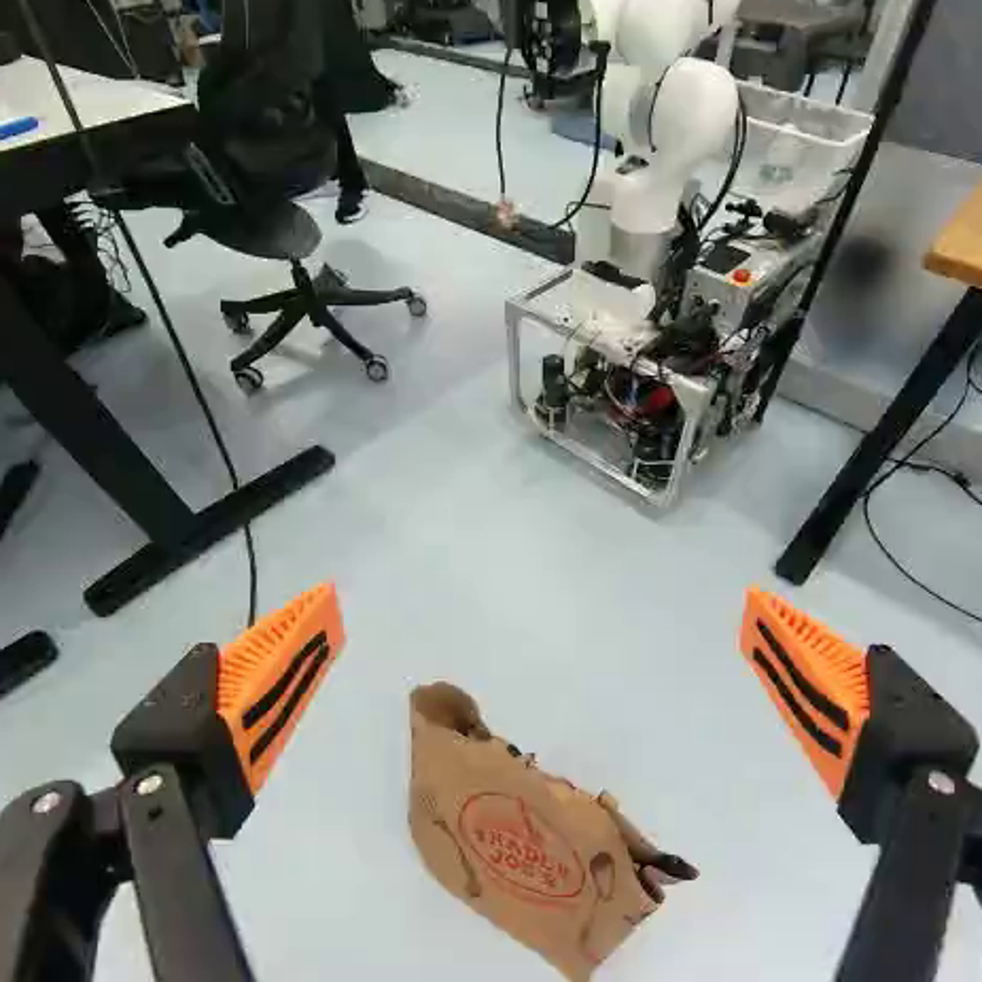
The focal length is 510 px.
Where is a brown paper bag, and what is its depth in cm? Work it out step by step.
Pixel: (461, 781)
Edge pixels: (409, 757), (637, 923)
Apparent span = √((637 - 409)² + (923 - 757)²) = 282 px
True span ≈ 33.0 cm
Distance = focal length · true span / apparent span = 510 · 33.0 / 282 = 59.7 cm
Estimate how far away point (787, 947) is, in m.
0.719
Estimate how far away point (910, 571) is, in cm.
113.7
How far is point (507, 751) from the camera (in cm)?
60.7
